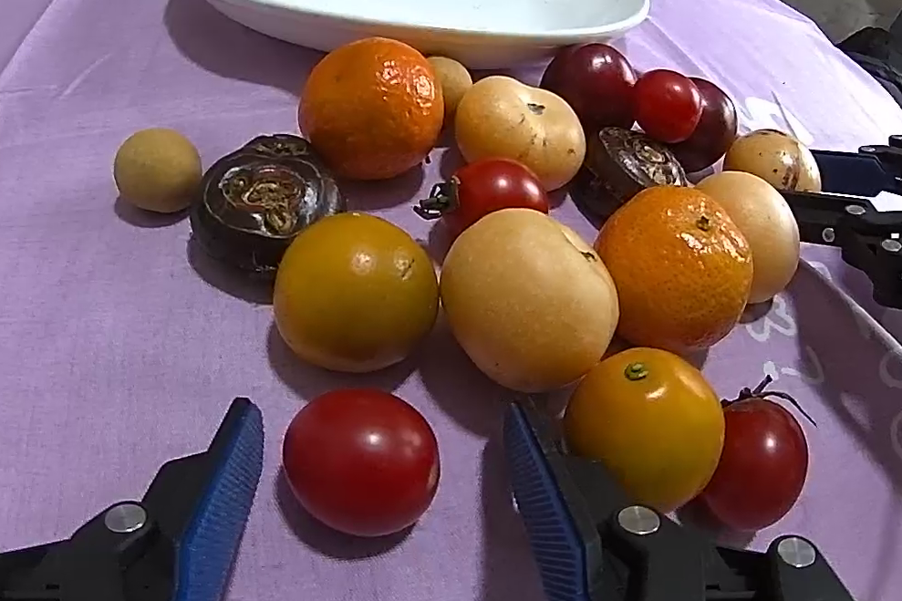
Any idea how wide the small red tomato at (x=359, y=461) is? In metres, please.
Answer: roughly 0.030 m
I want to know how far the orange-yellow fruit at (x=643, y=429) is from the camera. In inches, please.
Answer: roughly 3.8 in
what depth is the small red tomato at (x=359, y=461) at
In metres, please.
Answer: roughly 0.096 m
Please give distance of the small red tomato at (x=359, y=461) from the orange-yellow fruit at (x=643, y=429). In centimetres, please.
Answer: roughly 5.4 cm
